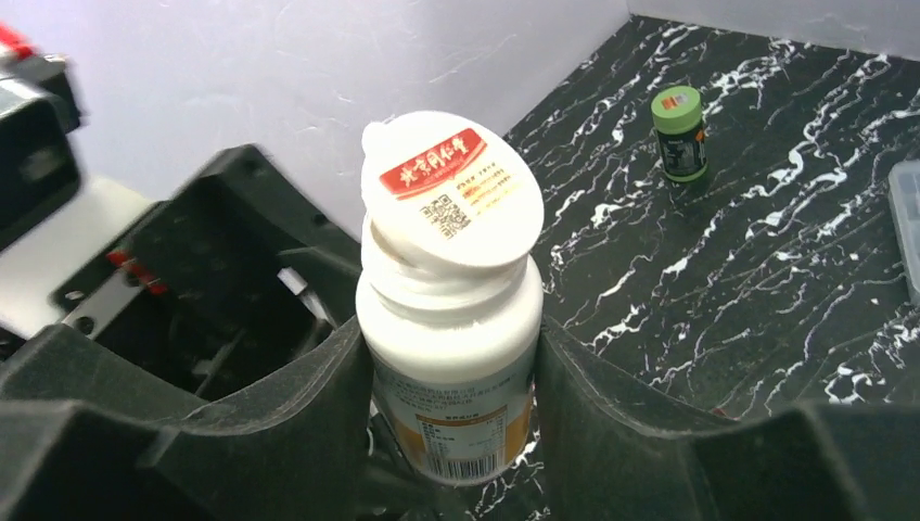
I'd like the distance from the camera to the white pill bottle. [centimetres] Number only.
10.2
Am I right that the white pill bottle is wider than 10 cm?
no
